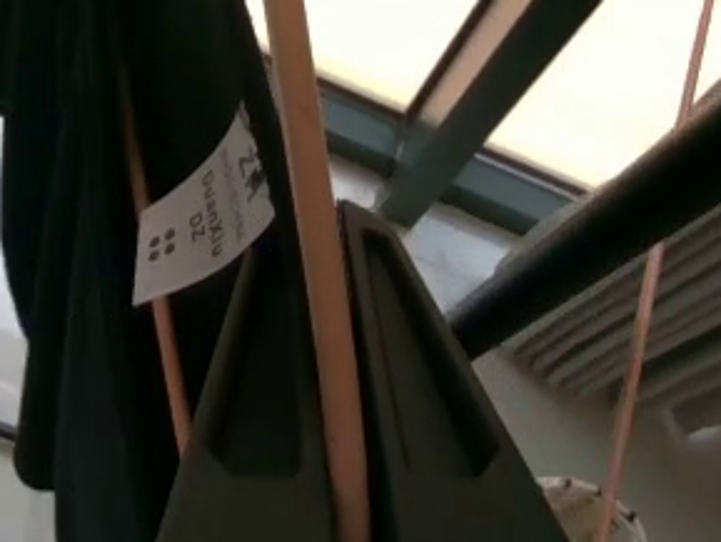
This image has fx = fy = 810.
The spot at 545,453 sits 1.20 m from the camera.
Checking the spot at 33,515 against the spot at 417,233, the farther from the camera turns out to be the spot at 417,233.
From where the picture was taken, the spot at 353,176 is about 1.30 m away.
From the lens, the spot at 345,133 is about 1.29 m away.
